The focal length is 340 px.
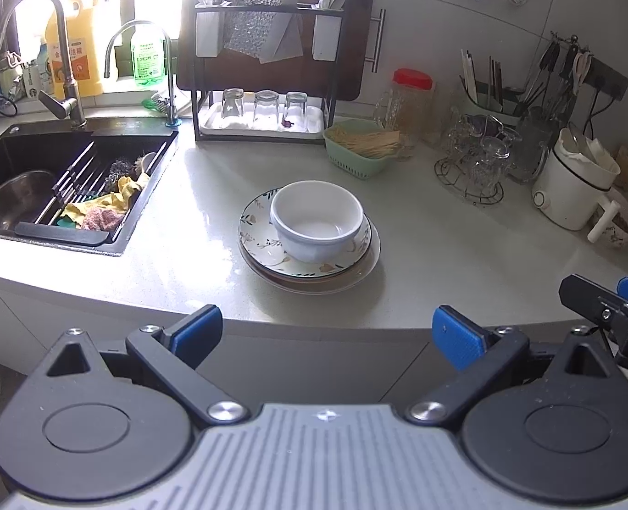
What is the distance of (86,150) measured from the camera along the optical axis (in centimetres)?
65.8

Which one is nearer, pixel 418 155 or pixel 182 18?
pixel 182 18

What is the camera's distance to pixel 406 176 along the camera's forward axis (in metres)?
0.67

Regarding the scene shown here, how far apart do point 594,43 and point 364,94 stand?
2.347ft

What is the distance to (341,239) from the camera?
412mm

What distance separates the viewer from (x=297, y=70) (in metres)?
0.65

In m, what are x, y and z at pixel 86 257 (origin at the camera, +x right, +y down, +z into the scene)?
(-0.350, 0.011, 0.445)

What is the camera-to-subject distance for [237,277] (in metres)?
0.46

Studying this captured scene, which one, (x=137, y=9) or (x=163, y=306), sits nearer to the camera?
(x=163, y=306)

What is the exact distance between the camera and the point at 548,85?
659 mm

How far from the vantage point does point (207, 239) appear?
1.647 ft

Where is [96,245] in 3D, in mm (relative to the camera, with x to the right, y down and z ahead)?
(-343, -9, 464)

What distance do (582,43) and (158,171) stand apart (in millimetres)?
1116

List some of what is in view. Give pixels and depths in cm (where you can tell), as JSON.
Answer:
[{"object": "white cooker", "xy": [572, 189], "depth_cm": 56.3}, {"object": "glass stand", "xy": [475, 162]}, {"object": "black sink", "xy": [53, 180]}, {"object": "dark rack", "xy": [332, 72], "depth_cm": 59.8}, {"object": "white bowl", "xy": [316, 220], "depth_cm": 49.4}, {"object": "flower-patterned plate", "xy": [255, 226], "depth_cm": 48.7}]

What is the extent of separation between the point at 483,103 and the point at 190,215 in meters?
0.71

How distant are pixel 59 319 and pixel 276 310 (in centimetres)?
37.0

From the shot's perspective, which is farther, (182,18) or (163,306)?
(182,18)

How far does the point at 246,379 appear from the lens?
55.5 centimetres
